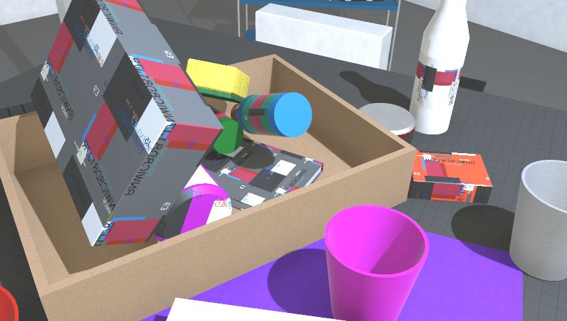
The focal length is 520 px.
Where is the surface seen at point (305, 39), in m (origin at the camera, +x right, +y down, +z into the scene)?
(0.078, -0.437, 1.873)

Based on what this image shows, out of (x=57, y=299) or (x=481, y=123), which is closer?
(x=57, y=299)

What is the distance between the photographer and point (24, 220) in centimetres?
47.1

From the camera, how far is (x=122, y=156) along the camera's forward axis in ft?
1.42

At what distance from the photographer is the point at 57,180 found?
63.8 centimetres

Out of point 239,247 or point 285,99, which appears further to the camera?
point 285,99

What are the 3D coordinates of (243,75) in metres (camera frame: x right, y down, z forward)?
(-0.051, -0.108, 0.662)

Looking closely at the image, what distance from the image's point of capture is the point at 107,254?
538mm

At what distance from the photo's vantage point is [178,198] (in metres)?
0.49

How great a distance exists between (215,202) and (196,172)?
0.04 metres

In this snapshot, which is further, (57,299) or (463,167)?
(463,167)

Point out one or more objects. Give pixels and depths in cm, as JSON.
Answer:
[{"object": "sponge", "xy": [218, 80], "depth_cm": 61.8}, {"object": "bottle", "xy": [273, 114], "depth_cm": 56.5}, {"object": "box", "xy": [121, 119], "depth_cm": 43.8}]

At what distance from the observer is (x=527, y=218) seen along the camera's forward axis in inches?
19.75

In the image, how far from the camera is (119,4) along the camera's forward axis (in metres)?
0.50

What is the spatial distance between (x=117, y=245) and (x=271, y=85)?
36.2 cm

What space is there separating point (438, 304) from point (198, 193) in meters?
0.25

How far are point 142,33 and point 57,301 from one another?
24.6 cm

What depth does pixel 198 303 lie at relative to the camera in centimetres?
44.0
